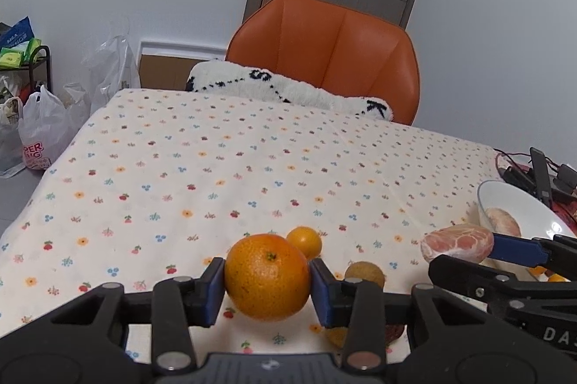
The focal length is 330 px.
If the two objects were slid sideways until they lined up along the camera's line of sight, which would be blocked from view, the large orange at [267, 276] or the small orange at [306, 238]?
a: the small orange b: the large orange
a
Suppose a depth-based mist overlay is applied to the picture. Which of the small orange at [306, 238] or the large orange at [267, 276] would be hidden less by the mist?
a: the small orange b: the large orange
b
